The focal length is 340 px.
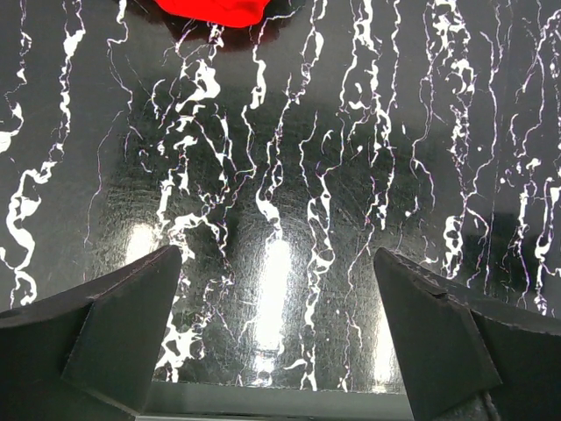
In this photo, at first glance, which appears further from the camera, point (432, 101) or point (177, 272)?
point (432, 101)

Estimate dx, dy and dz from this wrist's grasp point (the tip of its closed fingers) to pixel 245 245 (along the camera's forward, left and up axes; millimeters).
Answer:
(191, 34, -12)

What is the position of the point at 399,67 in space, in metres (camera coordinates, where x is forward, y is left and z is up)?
(0.388, -0.134, 0.168)

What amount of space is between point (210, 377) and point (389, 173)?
28.1 centimetres

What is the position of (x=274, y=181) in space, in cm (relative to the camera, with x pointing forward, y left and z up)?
(35.0, 0.7, 3.2)

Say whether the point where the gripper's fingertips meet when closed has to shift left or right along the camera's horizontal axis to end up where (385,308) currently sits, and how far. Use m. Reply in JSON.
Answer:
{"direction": "right", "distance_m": 0.044}

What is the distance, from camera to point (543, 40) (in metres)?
0.44

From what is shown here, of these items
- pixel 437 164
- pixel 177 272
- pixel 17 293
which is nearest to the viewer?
pixel 177 272

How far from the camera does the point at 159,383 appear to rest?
0.32 metres

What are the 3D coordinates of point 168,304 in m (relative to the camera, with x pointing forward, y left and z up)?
(0.136, 0.045, -0.036)

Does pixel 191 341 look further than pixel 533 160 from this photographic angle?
No

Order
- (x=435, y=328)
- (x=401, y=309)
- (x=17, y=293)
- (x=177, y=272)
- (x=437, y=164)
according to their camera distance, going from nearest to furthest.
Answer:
(x=435, y=328), (x=401, y=309), (x=177, y=272), (x=17, y=293), (x=437, y=164)

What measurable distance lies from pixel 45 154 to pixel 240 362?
265 mm

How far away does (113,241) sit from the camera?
1.030 feet

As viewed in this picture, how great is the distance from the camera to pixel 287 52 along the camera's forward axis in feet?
1.18

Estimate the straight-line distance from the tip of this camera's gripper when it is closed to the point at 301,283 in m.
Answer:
0.21

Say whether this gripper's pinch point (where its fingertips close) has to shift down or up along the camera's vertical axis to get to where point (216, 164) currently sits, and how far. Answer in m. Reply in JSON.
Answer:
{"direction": "up", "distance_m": 0.068}

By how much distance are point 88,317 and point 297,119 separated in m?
0.31

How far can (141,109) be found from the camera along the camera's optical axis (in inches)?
12.81

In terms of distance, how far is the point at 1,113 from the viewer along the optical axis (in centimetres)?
30.0

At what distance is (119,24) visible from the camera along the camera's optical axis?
0.33 m

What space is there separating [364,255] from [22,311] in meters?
0.33

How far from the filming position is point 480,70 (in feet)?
1.35

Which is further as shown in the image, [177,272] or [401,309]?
[177,272]

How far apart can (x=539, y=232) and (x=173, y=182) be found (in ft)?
1.43

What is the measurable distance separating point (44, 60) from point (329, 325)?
1.221 feet

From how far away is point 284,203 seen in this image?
351mm
